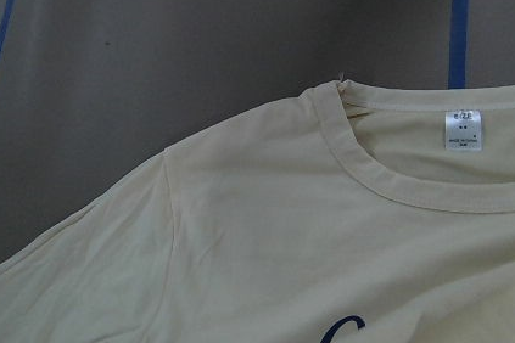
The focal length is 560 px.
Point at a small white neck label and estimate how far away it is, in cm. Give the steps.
Position in the image: (462, 123)
Endpoints: (463, 110), (463, 150)
Size in pixels = 150 − 110 = 40 px
True size ≈ 2.6 cm
Distance from the camera = focal length × true size / size in pixels = 560 × 2.6 / 40 = 36.4 cm
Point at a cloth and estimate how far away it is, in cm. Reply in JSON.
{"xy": [315, 226], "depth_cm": 36.8}
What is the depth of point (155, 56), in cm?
46.0
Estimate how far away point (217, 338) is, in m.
0.368
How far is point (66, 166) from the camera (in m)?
0.458
